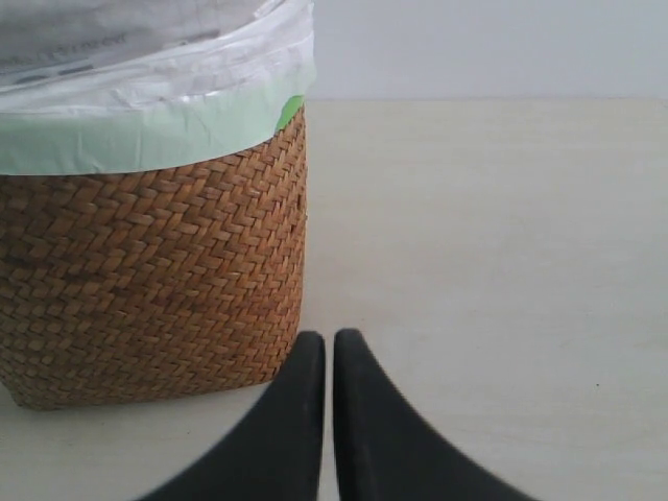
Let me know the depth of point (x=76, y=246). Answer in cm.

about 21.5cm

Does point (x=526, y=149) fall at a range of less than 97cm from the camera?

yes

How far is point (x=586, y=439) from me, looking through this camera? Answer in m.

about 0.278m

